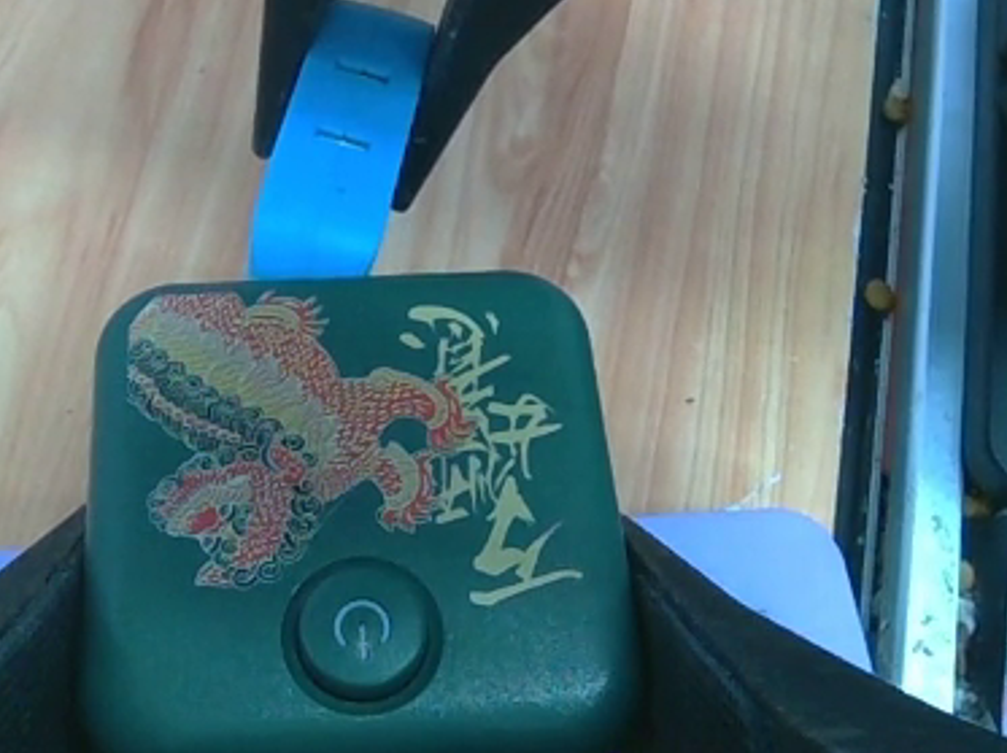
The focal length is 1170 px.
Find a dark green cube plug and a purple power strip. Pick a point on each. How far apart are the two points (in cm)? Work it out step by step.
Dark green cube plug: pixel (360, 676), depth: about 11.1 cm
Purple power strip: pixel (765, 554), depth: about 18.0 cm
Difference across the image: about 6.2 cm
Depth difference = 18.0 - 11.1 = 6.9 cm
Distance = sqrt(difference across the image^2 + depth difference^2) = sqrt(6.2^2 + 6.9^2) = 9.3 cm
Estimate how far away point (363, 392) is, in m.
0.125
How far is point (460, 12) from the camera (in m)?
0.147
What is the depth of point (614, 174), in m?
0.253
